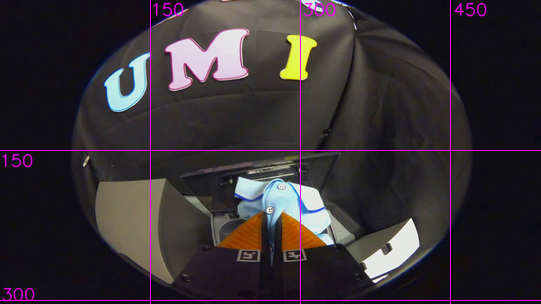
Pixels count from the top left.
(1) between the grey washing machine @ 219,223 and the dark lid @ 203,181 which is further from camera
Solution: grey washing machine
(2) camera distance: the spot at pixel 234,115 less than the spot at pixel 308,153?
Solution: yes
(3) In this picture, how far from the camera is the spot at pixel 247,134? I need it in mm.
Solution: 726
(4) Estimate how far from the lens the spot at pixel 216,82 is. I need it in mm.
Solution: 471
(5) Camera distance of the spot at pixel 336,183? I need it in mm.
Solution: 978
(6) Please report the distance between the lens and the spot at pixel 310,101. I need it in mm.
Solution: 691
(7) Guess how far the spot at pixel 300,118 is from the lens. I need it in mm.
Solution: 755
